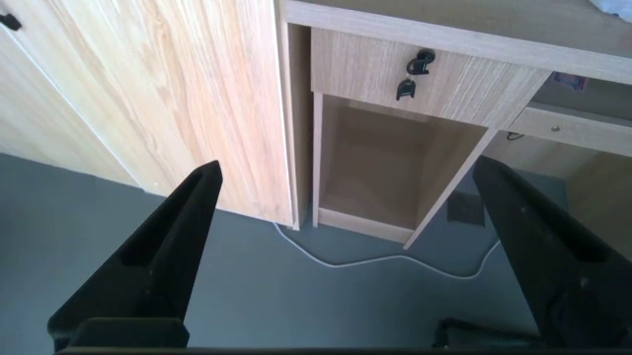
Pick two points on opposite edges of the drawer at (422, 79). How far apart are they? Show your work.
Physical size ≈ 30.2 cm
Edges: (312, 59), (529, 100)
Size in pixels = √((529 − 312)² + (100 − 59)²) = 221 px
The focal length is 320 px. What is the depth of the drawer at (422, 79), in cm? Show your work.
Depth = focal length × physical size / size in pixels = 320 × 30.2 / 221 = 43.7 cm
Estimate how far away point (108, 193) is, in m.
1.067
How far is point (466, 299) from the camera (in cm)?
93.0
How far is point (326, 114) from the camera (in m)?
0.616
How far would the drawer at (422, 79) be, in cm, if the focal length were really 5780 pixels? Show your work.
Depth = focal length × physical size / size in pixels = 5780 × 30.2 / 221 = 789.8 cm
